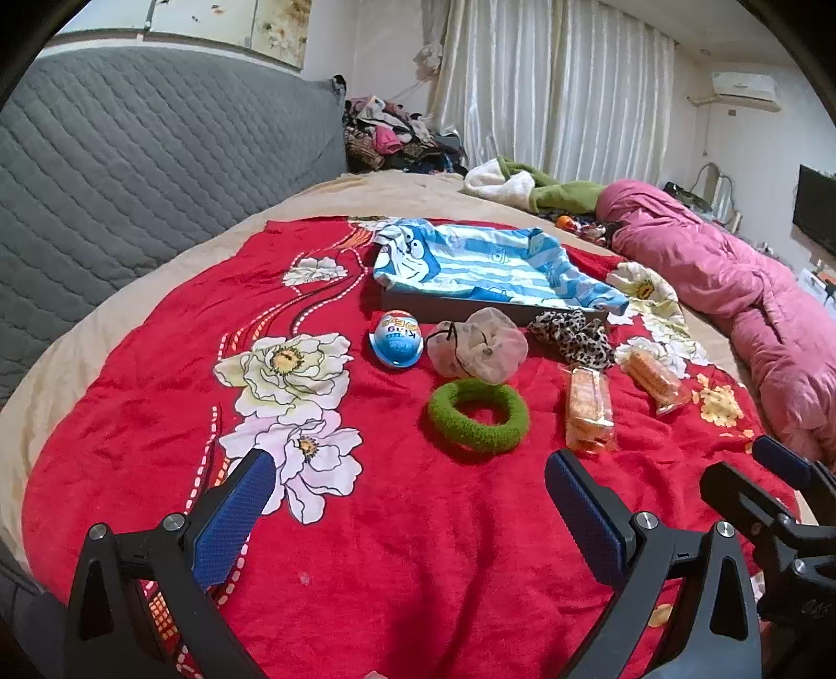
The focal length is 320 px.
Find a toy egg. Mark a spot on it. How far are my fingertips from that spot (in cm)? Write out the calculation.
Where the fingertips would meet: pixel (412, 441), depth: about 13.1 cm
Toy egg: pixel (396, 340), depth: about 28.6 cm
Ahead = object depth - fingertip depth = 28.6 - 13.1 = 15.5 cm
Right of the fingertips: about -1.5 cm
Down from the fingertips: about -5.0 cm
Total distance = sqrt(ahead^2 + right^2 + down^2) = sqrt(15.5^2 + (-1.5)^2 + (-5.0)^2) = 16.4 cm
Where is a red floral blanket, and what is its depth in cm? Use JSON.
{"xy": [398, 557], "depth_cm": 15.9}
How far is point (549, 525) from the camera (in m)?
0.169
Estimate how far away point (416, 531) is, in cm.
17.2
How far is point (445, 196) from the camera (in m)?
1.068
